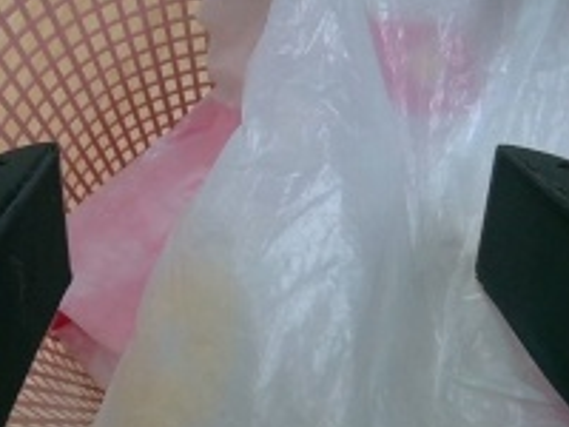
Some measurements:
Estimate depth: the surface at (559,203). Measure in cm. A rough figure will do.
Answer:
It's roughly 9 cm from the lens.
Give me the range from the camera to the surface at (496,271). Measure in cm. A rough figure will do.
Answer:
11 cm, roughly.
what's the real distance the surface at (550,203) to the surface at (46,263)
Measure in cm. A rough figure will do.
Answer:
Close to 8 cm.
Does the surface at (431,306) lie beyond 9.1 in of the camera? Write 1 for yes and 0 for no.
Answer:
0
